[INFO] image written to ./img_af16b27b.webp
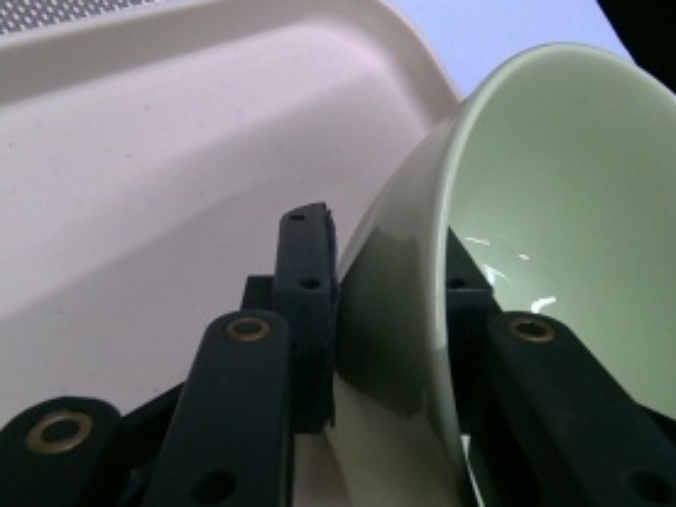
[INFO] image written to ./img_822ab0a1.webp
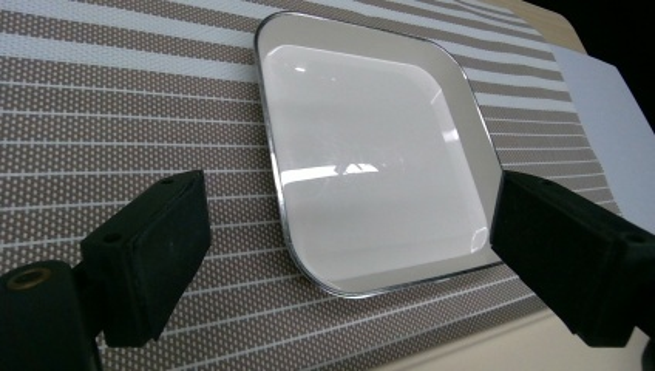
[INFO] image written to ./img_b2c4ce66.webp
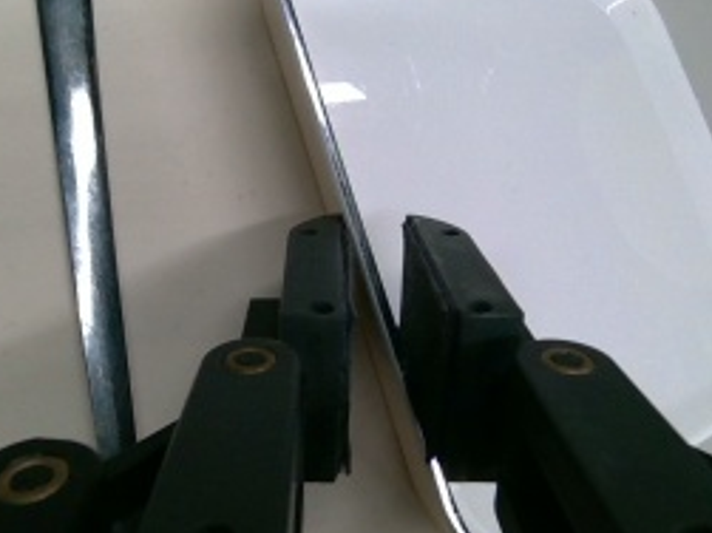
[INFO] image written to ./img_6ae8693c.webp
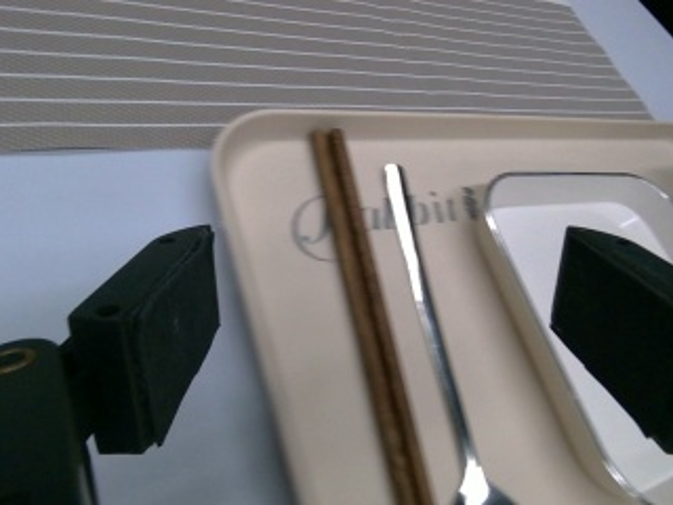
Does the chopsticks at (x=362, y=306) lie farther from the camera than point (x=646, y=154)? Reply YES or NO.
NO.

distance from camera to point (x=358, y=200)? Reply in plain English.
Relative to the camera, point (x=358, y=200) sits at a depth of 7.6 inches.

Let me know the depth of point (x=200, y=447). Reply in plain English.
Measured from the camera, point (x=200, y=447) is 5.3 inches away.

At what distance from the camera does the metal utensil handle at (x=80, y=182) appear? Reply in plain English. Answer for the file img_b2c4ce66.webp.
The metal utensil handle at (x=80, y=182) is at a depth of 3.8 inches.

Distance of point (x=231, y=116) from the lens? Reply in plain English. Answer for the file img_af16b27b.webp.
The distance between the lens and point (x=231, y=116) is 5.2 inches.

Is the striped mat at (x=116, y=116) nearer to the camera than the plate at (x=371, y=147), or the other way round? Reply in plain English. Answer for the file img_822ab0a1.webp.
Checking the plate at (x=371, y=147) against the striped mat at (x=116, y=116), the one with less depth is the striped mat.

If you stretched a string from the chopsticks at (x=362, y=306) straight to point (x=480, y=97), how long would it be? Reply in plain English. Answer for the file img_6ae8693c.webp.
distance from the chopsticks at (x=362, y=306) to point (x=480, y=97) is roughly 7.0 inches

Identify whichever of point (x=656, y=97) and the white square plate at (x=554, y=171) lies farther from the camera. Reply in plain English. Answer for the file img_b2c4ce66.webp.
When point (x=656, y=97) and the white square plate at (x=554, y=171) are compared by camera distance, the farther is point (x=656, y=97).

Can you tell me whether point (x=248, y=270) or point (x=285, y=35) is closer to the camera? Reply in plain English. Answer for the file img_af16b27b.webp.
Comparing how far point (x=248, y=270) and point (x=285, y=35) are from the camera, the nearer is point (x=248, y=270).

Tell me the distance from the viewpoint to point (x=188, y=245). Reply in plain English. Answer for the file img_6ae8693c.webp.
The camera depth at point (x=188, y=245) is 3.6 inches.

